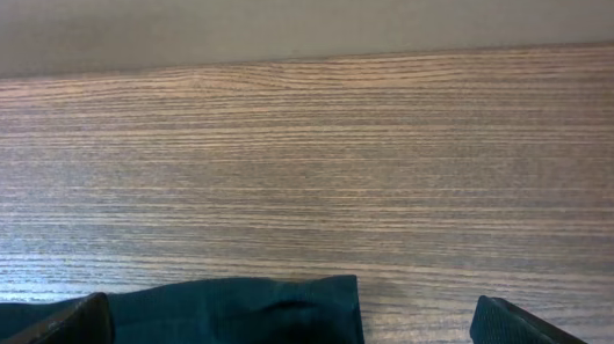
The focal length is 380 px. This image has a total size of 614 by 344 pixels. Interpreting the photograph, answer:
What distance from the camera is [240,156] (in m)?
0.184

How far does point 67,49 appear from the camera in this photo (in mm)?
185

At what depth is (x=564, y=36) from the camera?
206 mm

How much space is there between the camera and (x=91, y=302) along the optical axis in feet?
0.275

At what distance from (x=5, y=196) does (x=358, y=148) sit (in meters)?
0.170

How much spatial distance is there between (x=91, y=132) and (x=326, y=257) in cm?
13.5

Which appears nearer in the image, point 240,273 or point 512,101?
point 240,273

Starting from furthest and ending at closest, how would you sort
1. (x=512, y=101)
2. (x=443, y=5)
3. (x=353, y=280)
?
(x=512, y=101) > (x=443, y=5) > (x=353, y=280)

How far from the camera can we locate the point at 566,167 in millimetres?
182

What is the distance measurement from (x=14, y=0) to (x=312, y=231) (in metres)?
0.162

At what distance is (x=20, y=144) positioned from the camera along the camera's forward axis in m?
0.187

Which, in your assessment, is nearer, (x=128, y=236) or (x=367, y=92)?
(x=128, y=236)

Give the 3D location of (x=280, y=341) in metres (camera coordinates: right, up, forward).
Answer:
(-0.010, -0.067, 0.147)

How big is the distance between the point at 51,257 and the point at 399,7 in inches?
7.62

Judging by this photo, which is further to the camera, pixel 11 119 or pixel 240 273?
pixel 11 119

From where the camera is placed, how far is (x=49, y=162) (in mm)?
182

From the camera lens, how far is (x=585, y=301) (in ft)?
0.508

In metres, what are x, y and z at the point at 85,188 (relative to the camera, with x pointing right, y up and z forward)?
(-0.105, -0.008, 0.176)

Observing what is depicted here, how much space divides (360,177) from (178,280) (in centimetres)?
9.3

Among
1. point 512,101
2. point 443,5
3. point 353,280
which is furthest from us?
point 512,101

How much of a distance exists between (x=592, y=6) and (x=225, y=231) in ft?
0.678

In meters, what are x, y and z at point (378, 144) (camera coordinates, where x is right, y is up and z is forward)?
(0.036, 0.014, 0.187)

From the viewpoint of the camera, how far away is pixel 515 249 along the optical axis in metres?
0.164
